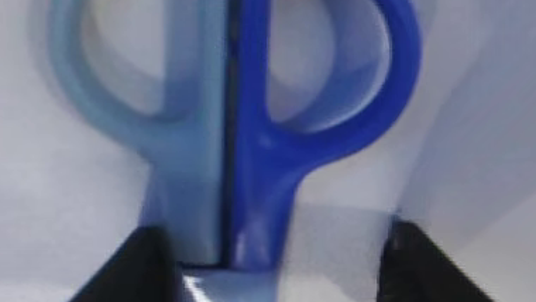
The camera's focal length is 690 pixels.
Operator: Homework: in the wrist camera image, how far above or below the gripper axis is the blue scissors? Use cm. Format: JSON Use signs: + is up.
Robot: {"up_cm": 1.1}
